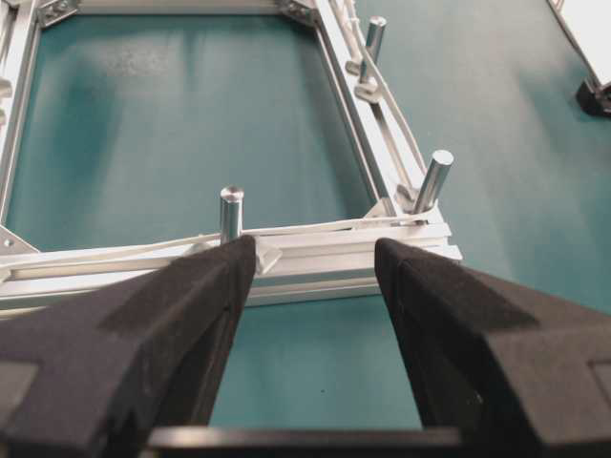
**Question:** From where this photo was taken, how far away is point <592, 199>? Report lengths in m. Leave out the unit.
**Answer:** 0.462

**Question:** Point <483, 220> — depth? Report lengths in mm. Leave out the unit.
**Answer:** 434

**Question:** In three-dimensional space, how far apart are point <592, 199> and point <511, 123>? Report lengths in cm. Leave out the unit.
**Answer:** 9.7

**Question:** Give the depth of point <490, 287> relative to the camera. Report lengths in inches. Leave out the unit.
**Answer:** 3.9

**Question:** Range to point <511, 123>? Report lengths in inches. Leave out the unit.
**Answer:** 20.3

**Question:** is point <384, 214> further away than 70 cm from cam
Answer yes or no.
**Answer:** No

